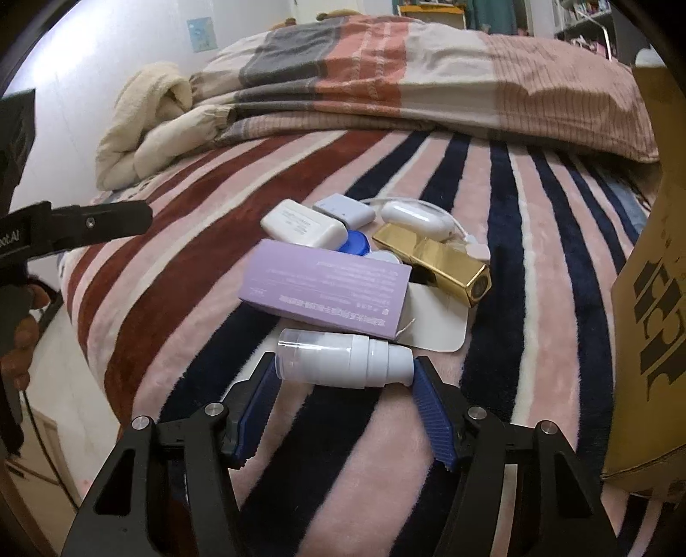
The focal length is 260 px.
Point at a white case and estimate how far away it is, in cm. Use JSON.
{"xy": [302, 224], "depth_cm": 18.0}
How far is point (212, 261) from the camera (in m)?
0.198
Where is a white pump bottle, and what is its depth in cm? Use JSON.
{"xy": [343, 360], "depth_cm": 10.9}
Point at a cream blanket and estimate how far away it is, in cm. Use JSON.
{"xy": [150, 124], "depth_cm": 42.6}
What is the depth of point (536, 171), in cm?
26.5
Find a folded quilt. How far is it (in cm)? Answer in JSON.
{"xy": [386, 81], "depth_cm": 33.7}
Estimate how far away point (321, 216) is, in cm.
17.9
